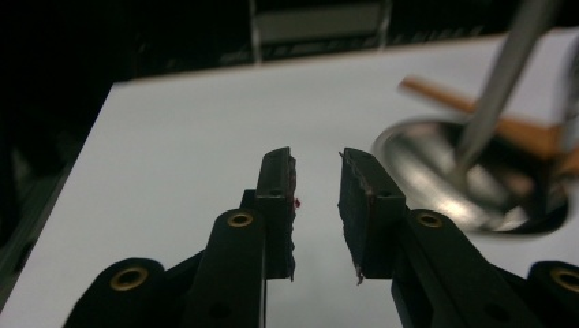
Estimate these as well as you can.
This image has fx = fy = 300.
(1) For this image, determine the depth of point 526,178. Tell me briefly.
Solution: 226 mm from the camera.
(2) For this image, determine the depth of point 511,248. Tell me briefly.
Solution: 187 mm from the camera.
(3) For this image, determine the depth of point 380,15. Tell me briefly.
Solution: 1688 mm from the camera.
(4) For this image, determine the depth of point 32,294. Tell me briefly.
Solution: 174 mm from the camera.
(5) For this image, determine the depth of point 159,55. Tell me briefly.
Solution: 1792 mm from the camera.
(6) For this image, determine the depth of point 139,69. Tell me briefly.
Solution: 1320 mm from the camera.
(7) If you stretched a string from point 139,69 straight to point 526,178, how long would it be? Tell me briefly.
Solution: They're about 1454 mm apart.
